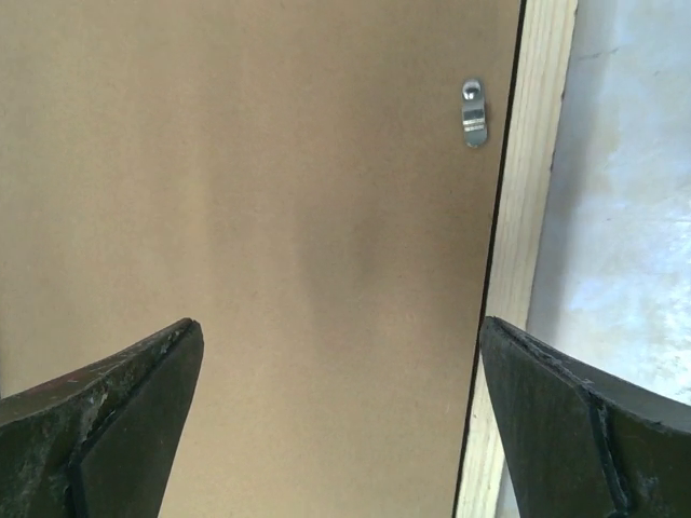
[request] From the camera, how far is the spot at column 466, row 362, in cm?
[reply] Its depth is about 19.7 centimetres.
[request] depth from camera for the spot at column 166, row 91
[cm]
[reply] About 23.1 centimetres from the camera.
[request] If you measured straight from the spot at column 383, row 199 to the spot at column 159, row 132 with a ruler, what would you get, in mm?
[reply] Looks like 123 millimetres.
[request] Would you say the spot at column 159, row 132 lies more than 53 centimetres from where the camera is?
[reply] No
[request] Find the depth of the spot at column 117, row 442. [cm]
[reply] About 9.4 centimetres from the camera.
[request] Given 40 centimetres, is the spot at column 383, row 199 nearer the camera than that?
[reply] Yes
